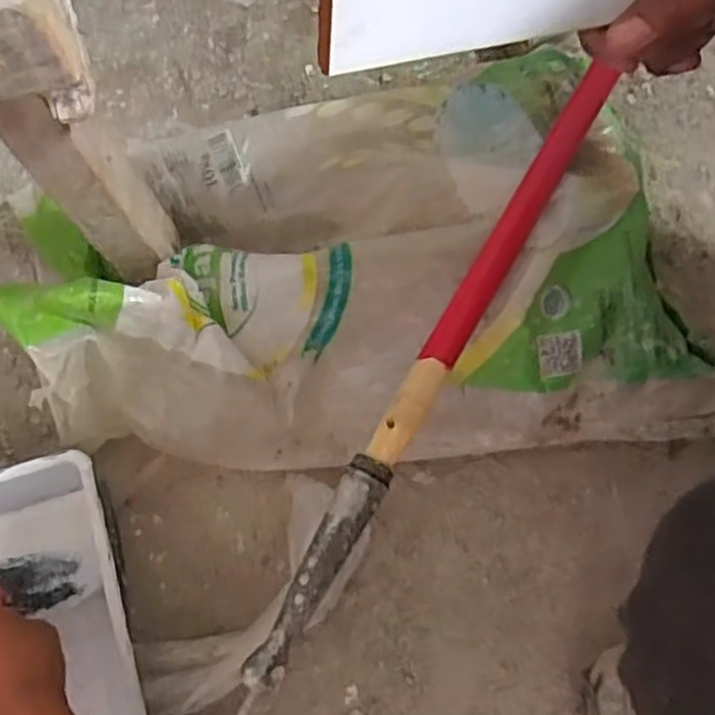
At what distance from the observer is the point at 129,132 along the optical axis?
685 mm

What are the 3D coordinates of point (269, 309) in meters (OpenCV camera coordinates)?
(-0.063, -0.035, 0.523)

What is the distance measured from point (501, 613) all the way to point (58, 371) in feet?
1.118

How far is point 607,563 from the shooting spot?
53.5cm

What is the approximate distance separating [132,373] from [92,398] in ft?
0.136

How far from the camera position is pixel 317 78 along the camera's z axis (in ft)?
2.306

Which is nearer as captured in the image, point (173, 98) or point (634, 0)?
point (634, 0)

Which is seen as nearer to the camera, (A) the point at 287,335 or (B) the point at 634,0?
(B) the point at 634,0

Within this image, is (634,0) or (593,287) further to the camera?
(593,287)

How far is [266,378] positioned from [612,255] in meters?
0.263

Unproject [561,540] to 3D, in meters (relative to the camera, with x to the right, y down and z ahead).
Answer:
(0.145, 0.131, 0.542)

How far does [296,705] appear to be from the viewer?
50.3 cm

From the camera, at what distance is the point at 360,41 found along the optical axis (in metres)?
0.271

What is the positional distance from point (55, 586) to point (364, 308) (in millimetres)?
293

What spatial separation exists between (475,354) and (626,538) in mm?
170

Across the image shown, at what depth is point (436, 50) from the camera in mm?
295

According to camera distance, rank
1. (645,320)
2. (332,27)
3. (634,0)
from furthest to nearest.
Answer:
1. (645,320)
2. (634,0)
3. (332,27)

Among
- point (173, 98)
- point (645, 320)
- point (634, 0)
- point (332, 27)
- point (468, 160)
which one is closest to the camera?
point (332, 27)

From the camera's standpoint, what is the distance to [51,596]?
510mm

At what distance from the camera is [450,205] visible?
550 mm

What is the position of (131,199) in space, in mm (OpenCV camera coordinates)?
(-167, -117, 532)

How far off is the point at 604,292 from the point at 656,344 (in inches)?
1.94

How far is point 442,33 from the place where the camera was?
0.291m
